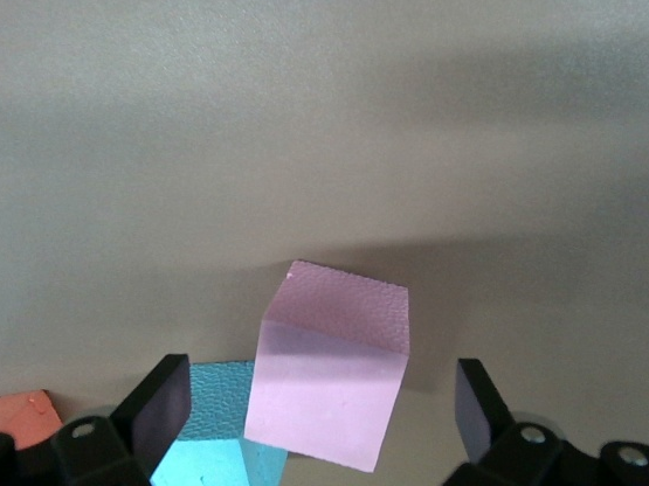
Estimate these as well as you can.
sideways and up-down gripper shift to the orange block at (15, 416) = left: 0.181 m and down: 0.062 m
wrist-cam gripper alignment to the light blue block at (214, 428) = left: 0.053 m and down: 0.042 m
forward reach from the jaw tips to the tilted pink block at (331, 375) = 0.018 m
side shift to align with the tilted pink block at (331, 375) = right: 0.002 m
